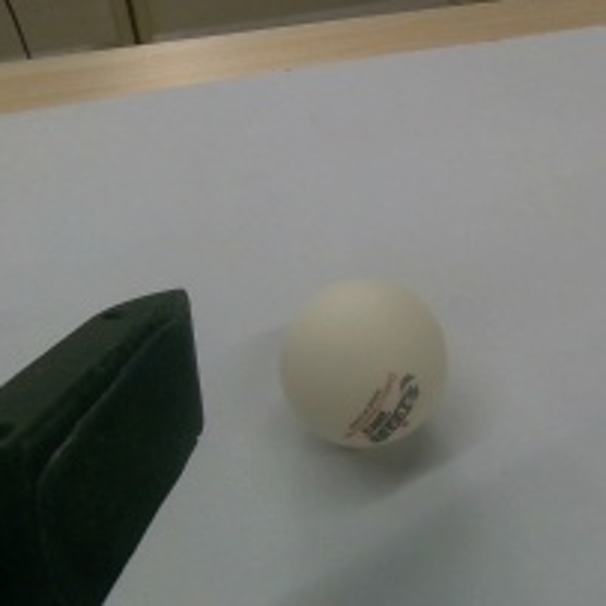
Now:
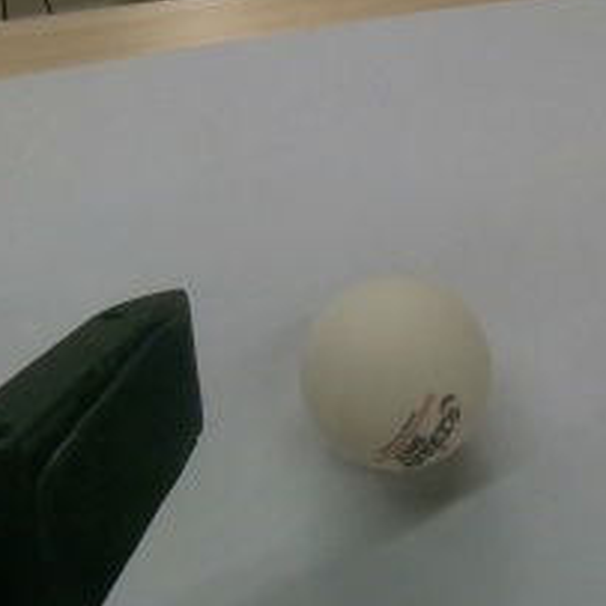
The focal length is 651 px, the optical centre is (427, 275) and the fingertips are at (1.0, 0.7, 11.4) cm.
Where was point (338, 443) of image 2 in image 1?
[313, 423]
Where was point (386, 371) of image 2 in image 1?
[355, 357]
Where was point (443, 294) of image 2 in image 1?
[410, 295]
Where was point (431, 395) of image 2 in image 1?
[392, 374]
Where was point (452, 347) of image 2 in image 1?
[417, 339]
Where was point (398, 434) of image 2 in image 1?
[364, 410]
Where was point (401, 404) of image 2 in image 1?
[367, 384]
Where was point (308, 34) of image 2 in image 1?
[284, 74]
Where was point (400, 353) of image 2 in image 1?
[367, 342]
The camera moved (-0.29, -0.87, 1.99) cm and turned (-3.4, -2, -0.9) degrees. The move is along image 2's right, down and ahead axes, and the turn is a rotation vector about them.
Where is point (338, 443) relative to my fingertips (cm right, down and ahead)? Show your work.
In image 1: (313, 423)
Lens distortion: small
Corrected for the turn = (313, 423) rotated by (3.4, 2, 0.9) degrees = (335, 381)
Parallax in y = 381 − 443 = -62 px
Pixels from centre = 381 − 275 = 106 px
Depth = (focal length × move down − pixels from centre × move ahead) ÷ parallax = (651 × (-0.87) − 106 × 1.99) ÷ (-62) = (-566.37 − 210.94) ÷ (-62) = -777.31 ÷ (-62) = 12.5 cm
Right of the camera = (x − centre x) × depth ÷ focal length = (338 − 427) × 12.5 ÷ 651 = -1.7 cm
Down from the camera = (y − centre y) × depth ÷ focal length = (443 − 275) × 12.5 ÷ 651 = 3.2 cm
Offset = (right, down, depth) − fingertips = (-1.7, 3.2, 12.5) − (1.0, 0.7, 11.4) = (-2.7, 2.5, 1.1) cm
Is that point where the fingertips would close? no
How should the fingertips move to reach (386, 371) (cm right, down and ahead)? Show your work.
In image 1: (355, 357)
Lens distortion: small
Corrected for the turn = (355, 357) rotated by (3.4, 2, 0.9) degrees = (377, 317)
Parallax in y = 317 − 371 = -54 px
Pixels from centre = 317 − 275 = 42 px
Depth = (focal length × move down − pixels from centre × move ahead) ÷ parallax = (651 × (-0.87) − 42 × 1.99) ÷ (-54) = (-566.37 − 83.58) ÷ (-54) = -649.95 ÷ (-54) = 12.0 cm
Right of the camera = (x − centre x) × depth ÷ focal length = (386 − 427) × 12.0 ÷ 651 = -0.8 cm
Down from the camera = (y − centre y) × depth ÷ focal length = (371 − 275) × 12.0 ÷ 651 = 1.8 cm
Offset = (right, down, depth) − fingertips = (-0.8, 1.8, 12.0) − (1.0, 0.7, 11.4) = (-1.8, 1.1, 0.6) cm
Is that point where the fingertips would close? maybe
